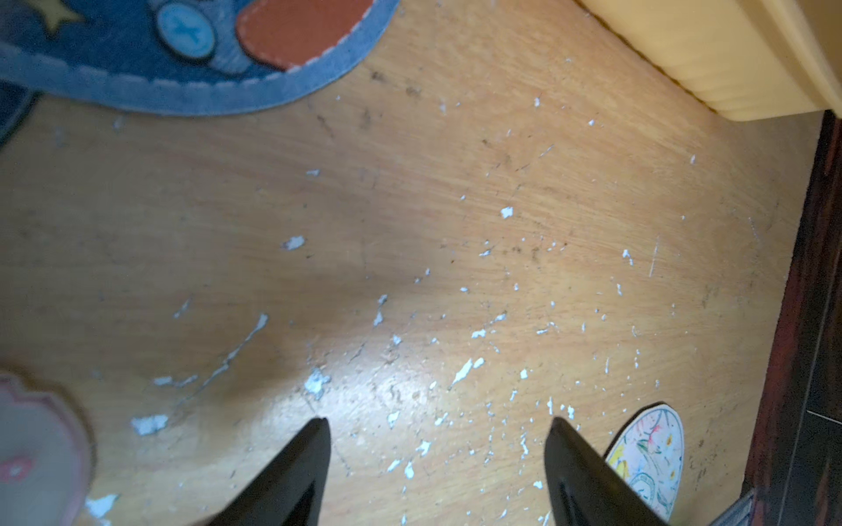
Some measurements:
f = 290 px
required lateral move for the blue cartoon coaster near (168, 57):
Left.
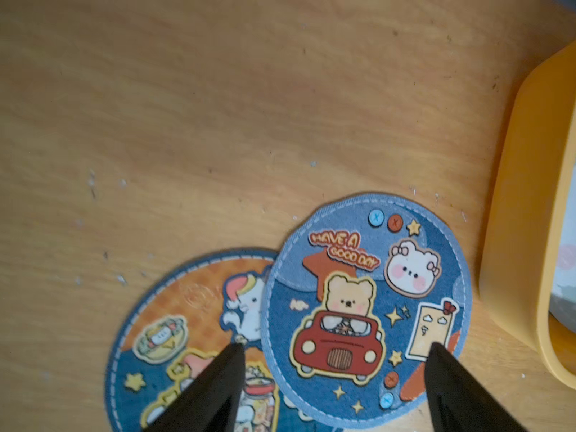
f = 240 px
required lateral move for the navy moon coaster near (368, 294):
Right.
